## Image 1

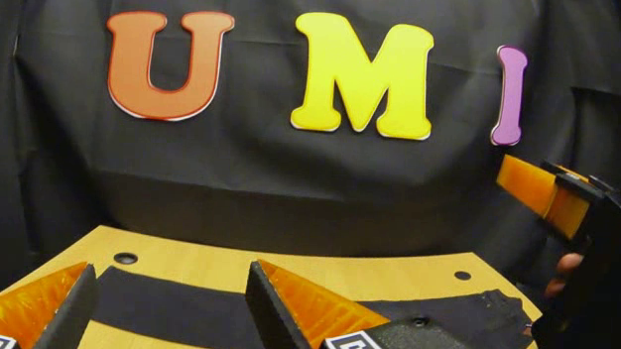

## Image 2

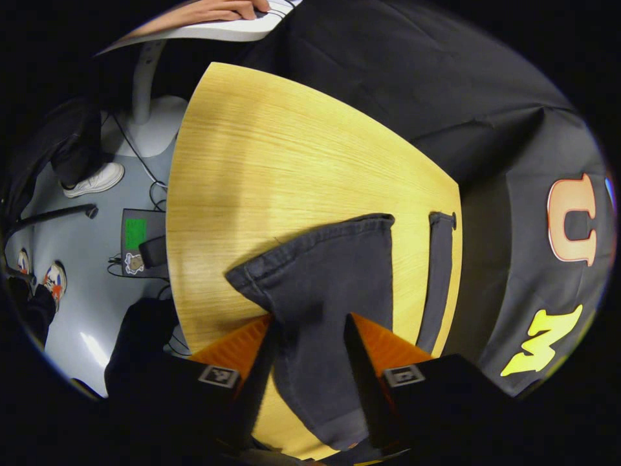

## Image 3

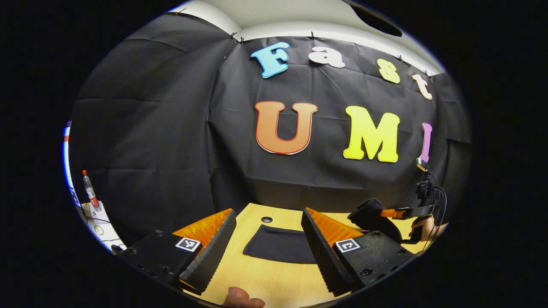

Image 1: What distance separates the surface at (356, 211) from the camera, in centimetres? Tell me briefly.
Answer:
I'd estimate 78.3 centimetres.
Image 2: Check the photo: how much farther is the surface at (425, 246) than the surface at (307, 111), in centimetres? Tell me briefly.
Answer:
14.9 centimetres, approximately.
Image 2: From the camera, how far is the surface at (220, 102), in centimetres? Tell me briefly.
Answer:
Depth: 12.2 centimetres.
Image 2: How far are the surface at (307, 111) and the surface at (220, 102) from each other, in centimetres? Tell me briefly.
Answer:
Best guess: 9.0 centimetres.
